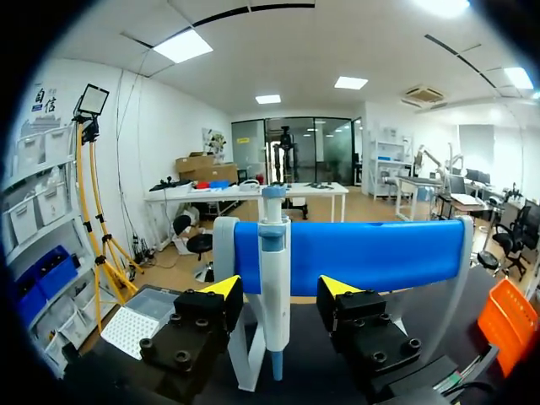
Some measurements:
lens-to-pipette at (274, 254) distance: 0.4 ft
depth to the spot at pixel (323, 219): 9.6 ft
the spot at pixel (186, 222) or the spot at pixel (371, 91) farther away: the spot at pixel (371, 91)
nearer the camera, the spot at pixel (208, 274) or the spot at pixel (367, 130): the spot at pixel (208, 274)
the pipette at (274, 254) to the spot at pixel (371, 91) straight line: 14.5 ft
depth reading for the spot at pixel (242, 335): 0.5 ft
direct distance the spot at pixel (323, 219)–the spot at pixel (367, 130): 9.5 ft
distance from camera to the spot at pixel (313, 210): 11.3 ft
